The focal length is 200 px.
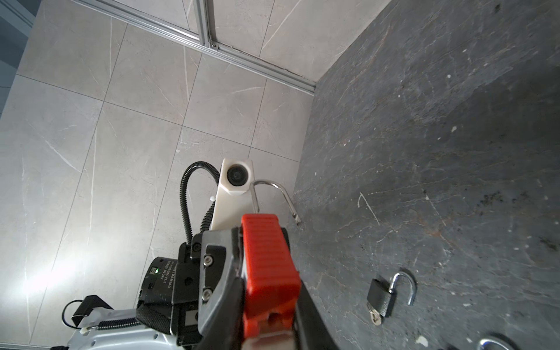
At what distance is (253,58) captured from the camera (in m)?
0.731

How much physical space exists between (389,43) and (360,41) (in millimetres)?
128

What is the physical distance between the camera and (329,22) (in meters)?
0.516

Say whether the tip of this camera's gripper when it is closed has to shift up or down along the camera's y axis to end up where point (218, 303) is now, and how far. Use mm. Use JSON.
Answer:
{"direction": "down", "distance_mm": 20}

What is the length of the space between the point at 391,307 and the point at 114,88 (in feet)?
2.933

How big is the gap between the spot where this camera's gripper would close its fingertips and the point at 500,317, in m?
0.203

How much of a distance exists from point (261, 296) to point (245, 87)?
0.775 m

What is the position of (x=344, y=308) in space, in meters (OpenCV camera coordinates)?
(0.125, 0.203, 0.318)

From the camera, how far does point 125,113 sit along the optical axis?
0.662m

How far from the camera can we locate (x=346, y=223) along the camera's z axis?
14.42 inches

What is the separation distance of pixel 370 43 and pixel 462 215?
39.2cm

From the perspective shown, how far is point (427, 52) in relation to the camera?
0.281 meters

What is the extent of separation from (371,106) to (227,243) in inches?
14.98

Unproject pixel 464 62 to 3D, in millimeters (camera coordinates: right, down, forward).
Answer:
(229, -124, 229)

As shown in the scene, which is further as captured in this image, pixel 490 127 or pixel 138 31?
pixel 138 31

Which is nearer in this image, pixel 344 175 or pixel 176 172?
pixel 344 175

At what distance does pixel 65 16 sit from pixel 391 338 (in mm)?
1120

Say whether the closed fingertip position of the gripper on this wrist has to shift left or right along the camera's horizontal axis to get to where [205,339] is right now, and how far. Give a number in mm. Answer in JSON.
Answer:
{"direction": "left", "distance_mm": 18}

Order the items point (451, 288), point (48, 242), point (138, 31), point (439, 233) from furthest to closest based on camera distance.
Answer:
point (138, 31), point (48, 242), point (439, 233), point (451, 288)

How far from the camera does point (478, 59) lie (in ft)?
0.705

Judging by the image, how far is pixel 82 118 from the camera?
635 mm

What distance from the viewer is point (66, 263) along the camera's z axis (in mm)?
608

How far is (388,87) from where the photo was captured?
1.117ft

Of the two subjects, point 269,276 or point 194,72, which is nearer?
point 269,276

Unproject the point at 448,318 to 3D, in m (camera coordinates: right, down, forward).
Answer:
(0.172, 0.127, 0.187)

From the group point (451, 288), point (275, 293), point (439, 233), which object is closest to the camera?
point (275, 293)

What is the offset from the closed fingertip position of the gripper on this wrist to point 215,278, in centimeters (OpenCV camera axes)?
(-3.7, 1.9, 4.7)
